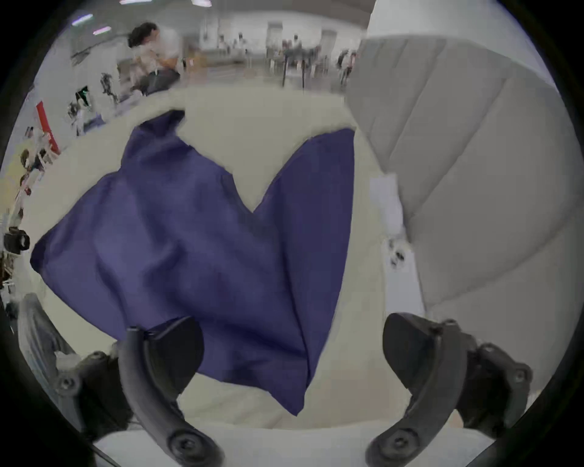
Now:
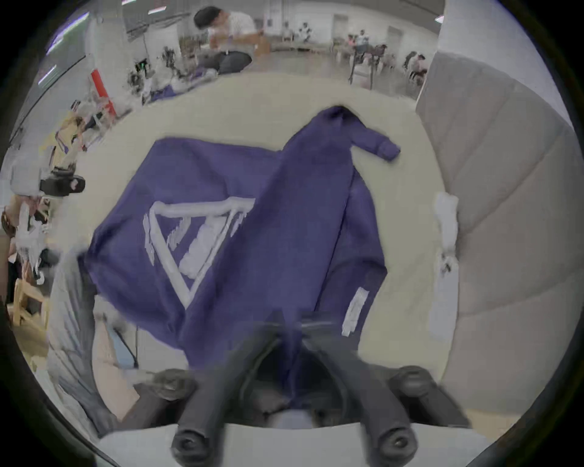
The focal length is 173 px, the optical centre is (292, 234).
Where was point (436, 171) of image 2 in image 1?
[368, 155]
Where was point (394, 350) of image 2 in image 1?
[350, 373]
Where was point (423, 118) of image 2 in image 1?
[352, 109]
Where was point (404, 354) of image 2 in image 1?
[366, 374]
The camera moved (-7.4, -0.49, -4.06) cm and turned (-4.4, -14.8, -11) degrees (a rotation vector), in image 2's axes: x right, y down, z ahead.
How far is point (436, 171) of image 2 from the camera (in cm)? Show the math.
Same point in image 1: (368, 155)
Lens distortion: too large to triangulate
Depth by eye ≈ 35.7 cm
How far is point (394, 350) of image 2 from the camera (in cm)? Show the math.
Same point in image 1: (350, 373)
Lens distortion: too large to triangulate
Depth by eye ≈ 18.5 cm
